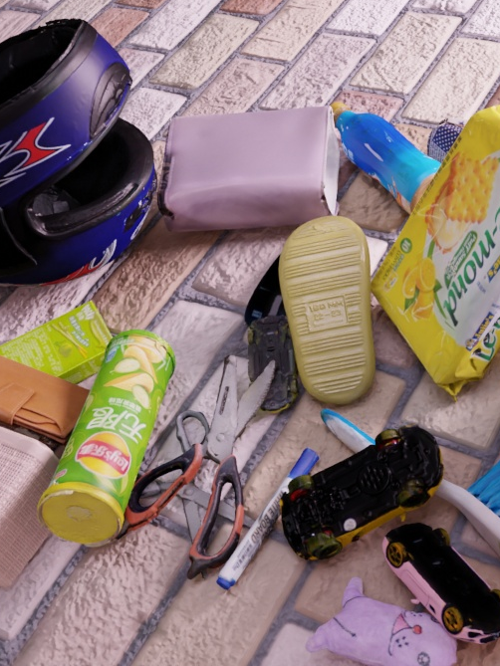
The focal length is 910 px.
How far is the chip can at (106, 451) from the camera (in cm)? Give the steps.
Edges: (160, 336), (69, 540)
Actual size across the view ~ 20.6 cm
Size in pixels = sqrt((160 - 69)**2 + (540 - 336)**2) = 223 px
Distance from the camera = focal length * actual size / size in pixels = 910 * 20.6 / 223 = 84.1 cm
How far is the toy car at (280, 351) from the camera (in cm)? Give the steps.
Edges: (265, 316), (277, 412)
Actual size across the view ~ 9.6 cm
Size in pixels = sqrt((277 - 265)**2 + (412 - 316)**2) = 97 px
Distance from the camera = focal length * actual size / size in pixels = 910 * 9.6 / 97 = 90.1 cm
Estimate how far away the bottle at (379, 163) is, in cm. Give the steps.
Edges: (330, 107), (428, 184)
Actual size across the view ~ 14.7 cm
Size in pixels = sqrt((428 - 330)**2 + (184 - 107)**2) = 125 px
Distance from the camera = focal length * actual size / size in pixels = 910 * 14.7 / 125 = 107.0 cm
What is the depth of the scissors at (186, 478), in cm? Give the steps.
Edges: (201, 414), (126, 530)
Actual size across the view ~ 12.7 cm
Size in pixels = sqrt((201 - 126)**2 + (530 - 414)**2) = 138 px
Distance from the camera = focal length * actual size / size in pixels = 910 * 12.7 / 138 = 83.7 cm
